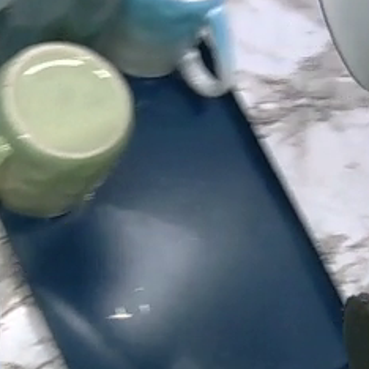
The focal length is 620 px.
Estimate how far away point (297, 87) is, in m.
0.542
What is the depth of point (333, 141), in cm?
54.2
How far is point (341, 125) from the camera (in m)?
0.550
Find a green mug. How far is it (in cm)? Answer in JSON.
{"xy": [62, 128], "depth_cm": 34.4}
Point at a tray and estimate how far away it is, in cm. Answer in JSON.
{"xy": [175, 302], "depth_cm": 43.7}
